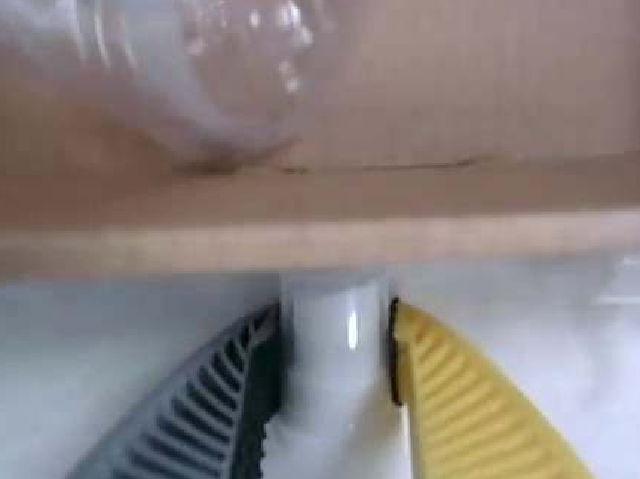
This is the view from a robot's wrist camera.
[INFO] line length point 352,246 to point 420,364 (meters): 0.049
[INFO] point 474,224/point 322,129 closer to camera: point 474,224
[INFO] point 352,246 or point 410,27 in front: point 352,246
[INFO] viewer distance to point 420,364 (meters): 0.115
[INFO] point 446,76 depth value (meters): 0.127
